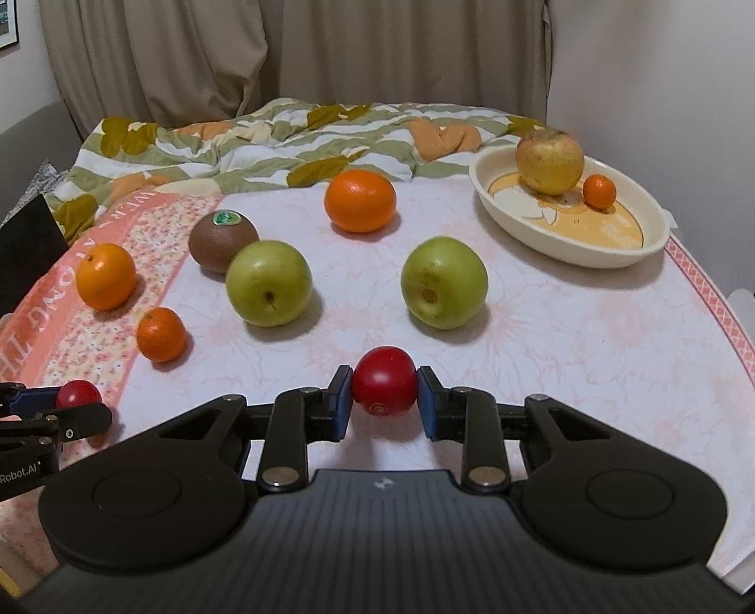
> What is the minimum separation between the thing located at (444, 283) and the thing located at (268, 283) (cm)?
Approximately 5.4 centimetres
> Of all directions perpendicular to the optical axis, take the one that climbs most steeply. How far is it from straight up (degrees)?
Approximately 47°
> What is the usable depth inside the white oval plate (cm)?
Approximately 3.0 centimetres
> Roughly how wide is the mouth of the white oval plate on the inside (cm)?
Approximately 18.2 centimetres
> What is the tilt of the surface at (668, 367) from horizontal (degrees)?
Approximately 0°
